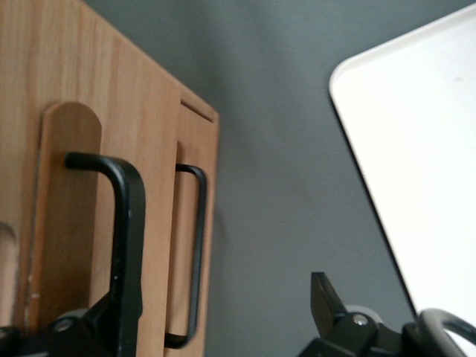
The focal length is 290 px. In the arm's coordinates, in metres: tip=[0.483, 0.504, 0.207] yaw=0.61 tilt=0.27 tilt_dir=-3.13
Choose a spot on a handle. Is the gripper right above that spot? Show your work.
Handle: pixel (174, 341)
Where the gripper would land: (273, 223)
Gap right in the image ≈ -0.079 m
Gap up in the image ≈ -0.095 m
Image right, in the arm's axes = (cos(yaw), sin(yaw)) = (cos(0.61), sin(0.61)) = (0.820, 0.573)
Image up, in the arm's axes = (-sin(yaw), cos(yaw)) = (-0.573, 0.820)
Move = gap right × image right + gap up × image up = -0.079 × (0.820, 0.573) + (-0.095) × (-0.573, 0.820) = (-0.010, -0.123) m
Target = tip + move = (0.483, 0.504) + (-0.010, -0.123) = (0.473, 0.381) m
Length of the move = √((-0.010)² + (-0.123)²) = 0.123 m
Lined up (within 0.02 m)? 0.123 ≥ 0.02, so no
